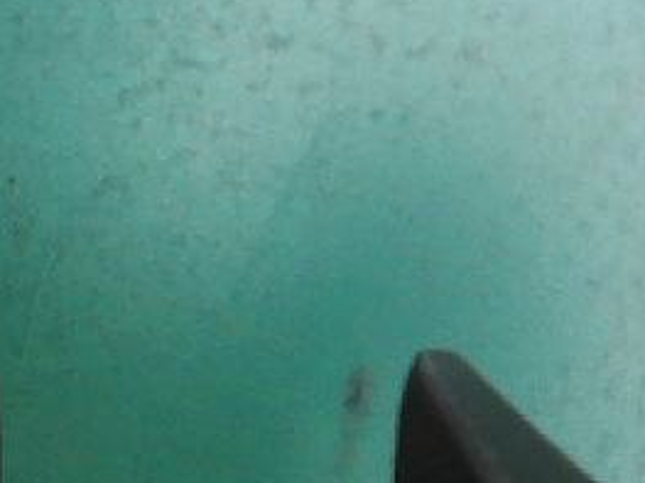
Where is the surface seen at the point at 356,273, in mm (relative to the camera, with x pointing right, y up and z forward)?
(7, -7, 260)

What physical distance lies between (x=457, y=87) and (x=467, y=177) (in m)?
0.019

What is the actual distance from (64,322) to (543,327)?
0.101 m

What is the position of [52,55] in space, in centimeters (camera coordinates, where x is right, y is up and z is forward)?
(-6.0, 4.1, 26.2)

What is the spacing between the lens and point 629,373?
25.7 centimetres

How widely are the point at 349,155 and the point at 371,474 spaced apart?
67 mm

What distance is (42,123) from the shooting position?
0.864 ft

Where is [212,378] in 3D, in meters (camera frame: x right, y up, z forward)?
(-0.024, -0.030, 0.264)

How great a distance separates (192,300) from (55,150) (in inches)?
1.77

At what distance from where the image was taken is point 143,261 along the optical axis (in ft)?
0.865

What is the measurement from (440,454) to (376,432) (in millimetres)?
157

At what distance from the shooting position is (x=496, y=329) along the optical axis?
25.8 cm

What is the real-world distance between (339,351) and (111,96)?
74 mm

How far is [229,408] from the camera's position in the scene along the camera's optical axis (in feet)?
0.867

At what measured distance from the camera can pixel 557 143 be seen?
254mm

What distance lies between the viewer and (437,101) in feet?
0.839

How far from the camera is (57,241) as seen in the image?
0.265 meters

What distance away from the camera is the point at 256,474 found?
26.5 cm
